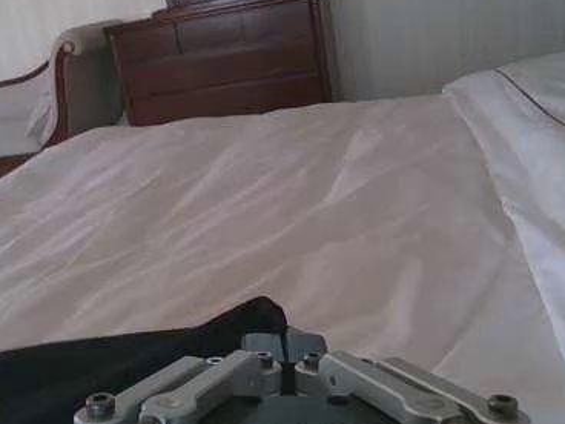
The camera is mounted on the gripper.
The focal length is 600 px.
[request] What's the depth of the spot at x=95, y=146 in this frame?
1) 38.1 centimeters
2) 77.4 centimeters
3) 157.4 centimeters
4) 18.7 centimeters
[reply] 3) 157.4 centimeters
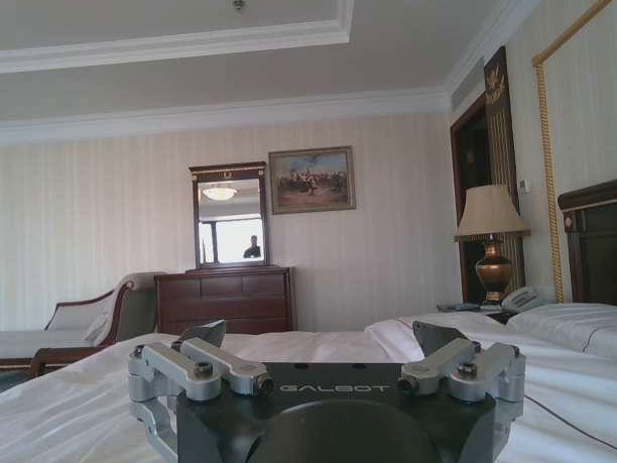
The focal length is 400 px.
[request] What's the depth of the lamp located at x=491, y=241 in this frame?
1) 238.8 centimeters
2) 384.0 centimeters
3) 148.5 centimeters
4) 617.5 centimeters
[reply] 1) 238.8 centimeters
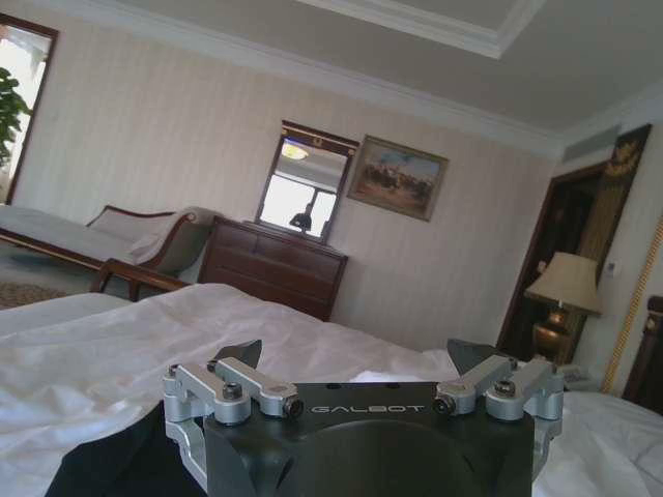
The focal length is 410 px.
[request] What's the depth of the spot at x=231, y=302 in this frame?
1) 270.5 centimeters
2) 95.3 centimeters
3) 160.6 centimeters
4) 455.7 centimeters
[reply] 3) 160.6 centimeters
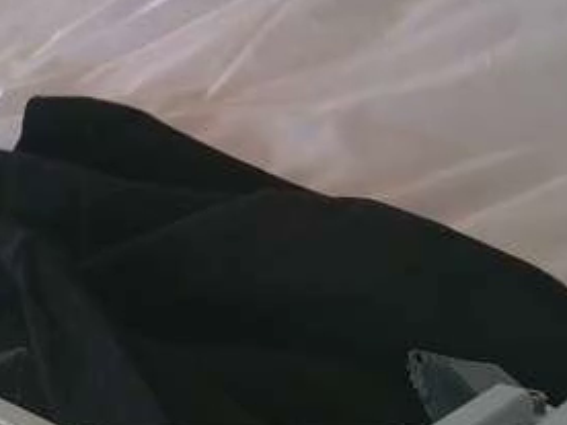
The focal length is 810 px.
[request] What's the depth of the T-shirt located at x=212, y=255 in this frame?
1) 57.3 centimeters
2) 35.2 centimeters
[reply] 2) 35.2 centimeters
